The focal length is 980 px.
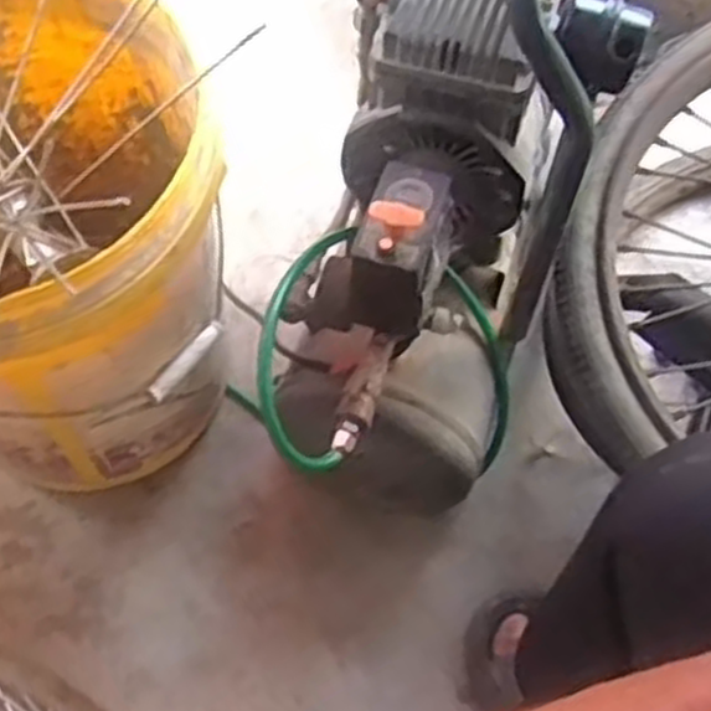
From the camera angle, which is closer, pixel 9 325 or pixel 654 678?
pixel 654 678

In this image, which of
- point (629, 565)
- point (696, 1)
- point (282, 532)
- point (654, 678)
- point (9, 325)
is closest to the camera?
point (654, 678)

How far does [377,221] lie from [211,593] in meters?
0.409

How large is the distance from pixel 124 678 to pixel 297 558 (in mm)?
179

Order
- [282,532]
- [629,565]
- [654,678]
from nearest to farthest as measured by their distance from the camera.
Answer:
[654,678] < [629,565] < [282,532]

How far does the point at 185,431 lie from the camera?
2.839ft

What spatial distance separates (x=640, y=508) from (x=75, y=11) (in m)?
0.566

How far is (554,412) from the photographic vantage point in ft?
3.065

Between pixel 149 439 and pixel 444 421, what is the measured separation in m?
0.258

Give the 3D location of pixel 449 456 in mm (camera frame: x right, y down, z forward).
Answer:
(72, 77, 753)

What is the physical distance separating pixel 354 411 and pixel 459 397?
15.0 centimetres

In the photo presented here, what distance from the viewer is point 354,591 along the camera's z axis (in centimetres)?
86.8

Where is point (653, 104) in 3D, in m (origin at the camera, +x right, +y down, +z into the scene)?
(0.258, -0.218, 0.870)

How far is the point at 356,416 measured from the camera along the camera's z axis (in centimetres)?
63.4

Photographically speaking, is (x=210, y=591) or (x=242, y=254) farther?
(x=242, y=254)

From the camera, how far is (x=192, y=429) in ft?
2.912

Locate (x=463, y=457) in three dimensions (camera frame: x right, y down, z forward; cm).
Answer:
(8.2, 7.8, 75.8)

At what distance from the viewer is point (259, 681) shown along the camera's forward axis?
816 mm

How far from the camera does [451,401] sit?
75.4 centimetres

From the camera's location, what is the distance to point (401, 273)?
59.3cm

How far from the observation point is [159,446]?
832 mm

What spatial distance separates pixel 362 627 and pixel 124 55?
520 millimetres

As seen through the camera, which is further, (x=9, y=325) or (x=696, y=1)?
(x=696, y=1)
